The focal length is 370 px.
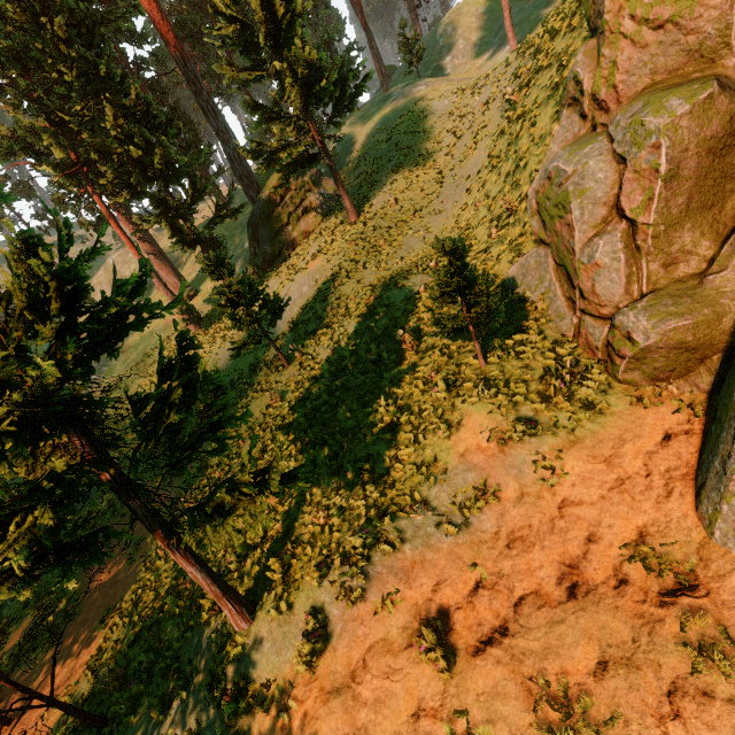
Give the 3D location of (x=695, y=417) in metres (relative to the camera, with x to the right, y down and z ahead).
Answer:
(6.42, 0.98, 7.20)

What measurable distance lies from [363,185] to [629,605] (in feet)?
98.5

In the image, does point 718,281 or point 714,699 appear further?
point 718,281

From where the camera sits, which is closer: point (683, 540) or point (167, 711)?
point (683, 540)

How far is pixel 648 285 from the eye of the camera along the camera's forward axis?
7918mm

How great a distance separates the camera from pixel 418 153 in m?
27.5

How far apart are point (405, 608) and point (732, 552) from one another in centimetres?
544

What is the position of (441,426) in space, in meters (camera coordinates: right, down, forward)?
(1.84, 1.47, 9.14)

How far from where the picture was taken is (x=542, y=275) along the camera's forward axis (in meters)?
10.9

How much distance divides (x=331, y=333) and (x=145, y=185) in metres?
19.4

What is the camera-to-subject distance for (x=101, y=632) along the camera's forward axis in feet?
44.9

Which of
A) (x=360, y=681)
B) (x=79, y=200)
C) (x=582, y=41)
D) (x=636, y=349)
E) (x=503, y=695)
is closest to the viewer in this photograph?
(x=503, y=695)

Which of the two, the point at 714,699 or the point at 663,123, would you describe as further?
the point at 663,123

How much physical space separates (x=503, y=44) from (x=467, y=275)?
4566 centimetres

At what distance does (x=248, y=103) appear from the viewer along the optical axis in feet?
77.2

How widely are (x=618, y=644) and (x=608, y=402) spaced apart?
15.4ft

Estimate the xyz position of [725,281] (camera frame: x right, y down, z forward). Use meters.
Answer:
(6.78, -1.62, 6.96)

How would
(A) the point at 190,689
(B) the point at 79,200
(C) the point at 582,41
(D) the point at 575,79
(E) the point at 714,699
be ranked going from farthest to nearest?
1. (B) the point at 79,200
2. (C) the point at 582,41
3. (D) the point at 575,79
4. (A) the point at 190,689
5. (E) the point at 714,699

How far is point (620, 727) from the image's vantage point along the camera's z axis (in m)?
4.81

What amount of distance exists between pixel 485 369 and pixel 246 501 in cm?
667

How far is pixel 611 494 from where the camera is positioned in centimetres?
707

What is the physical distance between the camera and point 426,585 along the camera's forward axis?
745 cm

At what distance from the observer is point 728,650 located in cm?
491
